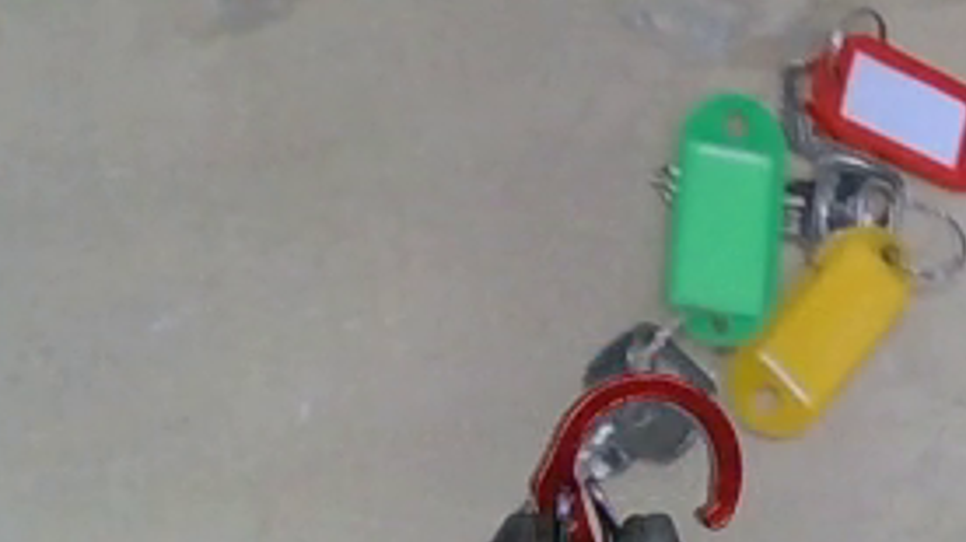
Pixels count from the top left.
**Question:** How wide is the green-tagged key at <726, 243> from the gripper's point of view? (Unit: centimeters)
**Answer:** I'd put it at 2.2 centimeters.

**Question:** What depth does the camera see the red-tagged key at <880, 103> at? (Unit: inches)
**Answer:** About 10.9 inches.

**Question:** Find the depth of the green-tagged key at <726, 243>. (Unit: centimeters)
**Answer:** Roughly 26.1 centimeters from the viewpoint.

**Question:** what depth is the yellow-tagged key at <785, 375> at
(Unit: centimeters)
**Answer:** I'd say 26.6 centimeters.

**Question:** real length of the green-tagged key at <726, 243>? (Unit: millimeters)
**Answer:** Roughly 48 millimeters.

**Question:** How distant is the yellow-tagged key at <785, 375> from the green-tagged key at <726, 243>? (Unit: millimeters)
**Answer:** Straight line: 29 millimeters.

